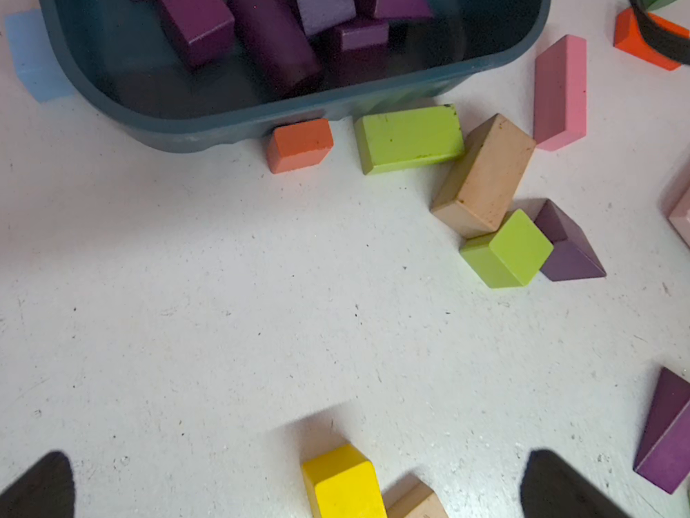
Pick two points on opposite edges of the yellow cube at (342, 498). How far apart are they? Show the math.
Real size ≈ 3.2 cm
Edges: (313, 512), (378, 483)
Size in pixels = √((378 - 313)² + (512 - 483)²) = 71 px
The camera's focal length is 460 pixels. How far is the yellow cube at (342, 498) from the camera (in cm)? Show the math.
Depth = focal length · real size / size in pixels = 460 · 3.2 / 71 = 20.7 cm
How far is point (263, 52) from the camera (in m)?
0.244
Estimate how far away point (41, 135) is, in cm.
23.5
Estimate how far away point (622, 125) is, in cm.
31.4
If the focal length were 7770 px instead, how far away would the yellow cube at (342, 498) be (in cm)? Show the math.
Depth = focal length · real size / size in pixels = 7770 · 3.2 / 71 = 350.2 cm
